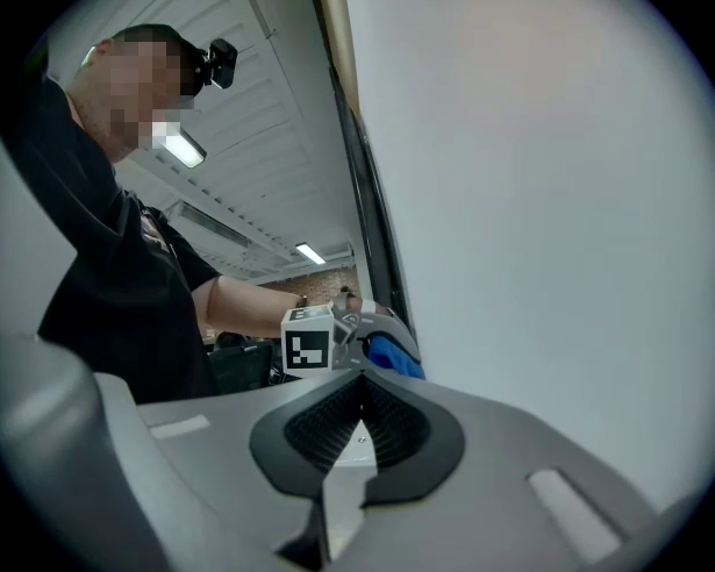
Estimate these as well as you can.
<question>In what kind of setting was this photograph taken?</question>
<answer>An indoor room with ceiling lights.</answer>
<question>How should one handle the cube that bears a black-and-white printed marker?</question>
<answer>Gently, keeping the printed marker uncovered.</answer>
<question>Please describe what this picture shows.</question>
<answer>A fisheye view over a grey gripper with black ridged fingertips shows a person in a dark T-shirt and a cap fitted with a camera, reaching towards a second device that carries a marker cube, beside a large pale surface.</answer>
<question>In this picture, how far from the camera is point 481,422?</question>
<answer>It's roughly 4.8 cm from the lens.</answer>
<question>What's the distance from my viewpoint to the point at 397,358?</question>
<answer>Its depth is about 22.9 cm.</answer>
